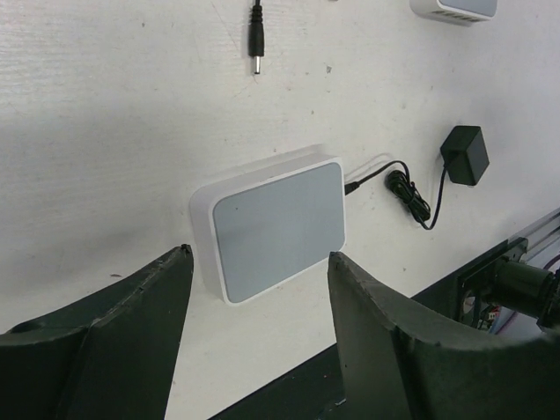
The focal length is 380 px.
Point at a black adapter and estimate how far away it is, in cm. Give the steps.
Location: (464, 147)
Opposite edges: (457, 126), (472, 185)
Size in pixels = √((472 − 457)² + (185 − 126)²) = 61 px
Real size ≈ 5.9 cm
Depth = focal length × real size / size in pixels = 380 × 5.9 / 61 = 36.8 cm
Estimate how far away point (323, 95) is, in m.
0.259
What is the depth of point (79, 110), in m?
0.171
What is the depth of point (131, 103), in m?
0.184
